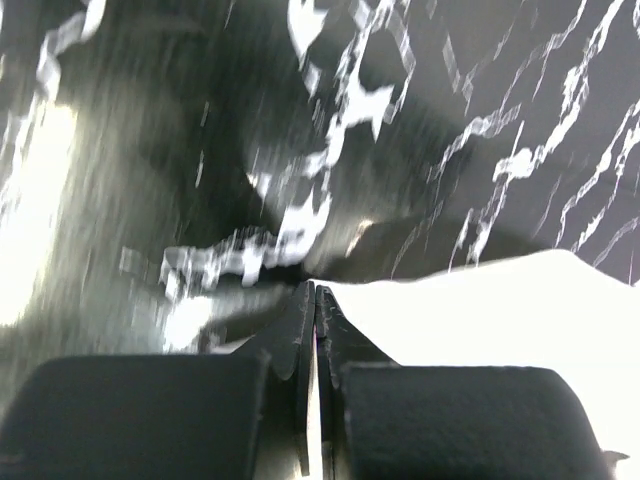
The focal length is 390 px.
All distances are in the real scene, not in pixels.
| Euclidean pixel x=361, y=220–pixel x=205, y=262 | 2.4 inches |
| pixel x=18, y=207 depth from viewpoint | 4.4 inches |
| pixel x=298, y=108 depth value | 5.1 inches |
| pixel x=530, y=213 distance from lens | 7.5 inches |
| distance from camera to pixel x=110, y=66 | 4.2 inches |
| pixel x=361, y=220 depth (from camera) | 6.1 inches |
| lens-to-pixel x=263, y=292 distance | 6.0 inches |
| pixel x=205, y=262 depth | 5.5 inches |
